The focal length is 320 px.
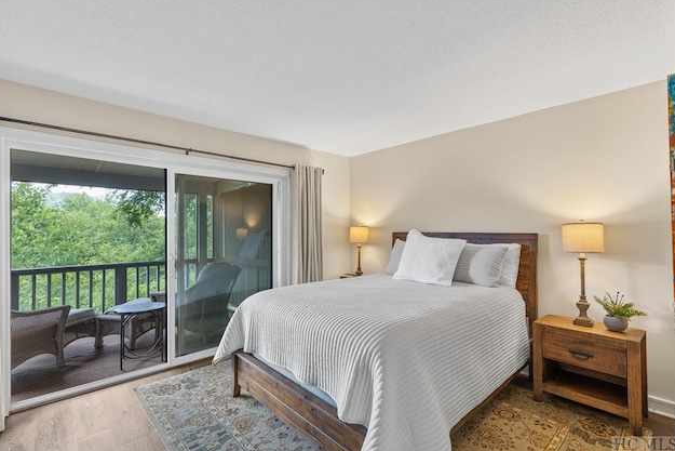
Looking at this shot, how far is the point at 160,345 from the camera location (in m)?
3.61

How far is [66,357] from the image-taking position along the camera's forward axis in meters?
3.32

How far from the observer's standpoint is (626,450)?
188cm

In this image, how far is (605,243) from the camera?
2577mm

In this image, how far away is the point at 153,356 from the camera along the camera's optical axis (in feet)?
11.1

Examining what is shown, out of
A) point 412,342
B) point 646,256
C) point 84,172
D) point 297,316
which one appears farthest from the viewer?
point 84,172

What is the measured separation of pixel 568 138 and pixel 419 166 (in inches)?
59.4

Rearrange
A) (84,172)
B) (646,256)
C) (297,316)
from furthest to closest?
(84,172), (646,256), (297,316)

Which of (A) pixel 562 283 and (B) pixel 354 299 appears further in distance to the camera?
(A) pixel 562 283

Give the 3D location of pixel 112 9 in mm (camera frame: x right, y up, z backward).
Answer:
(-1129, 1086, -1598)

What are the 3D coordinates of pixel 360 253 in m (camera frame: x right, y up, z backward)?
(0.32, -0.40, -4.57)

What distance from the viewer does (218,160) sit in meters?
3.40

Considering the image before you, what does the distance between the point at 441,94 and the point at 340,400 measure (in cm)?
236

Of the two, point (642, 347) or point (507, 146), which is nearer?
point (642, 347)

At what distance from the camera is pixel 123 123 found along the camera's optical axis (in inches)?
111

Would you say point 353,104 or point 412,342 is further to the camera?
point 353,104

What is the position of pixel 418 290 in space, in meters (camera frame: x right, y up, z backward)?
(0.65, -0.52, -2.58)

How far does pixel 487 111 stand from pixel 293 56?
1.94m

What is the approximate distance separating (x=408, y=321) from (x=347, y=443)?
2.25 ft

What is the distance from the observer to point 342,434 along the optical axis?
5.41ft

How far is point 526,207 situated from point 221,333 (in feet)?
11.3

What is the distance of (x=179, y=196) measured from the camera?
10.6ft

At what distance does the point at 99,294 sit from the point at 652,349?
5531 millimetres
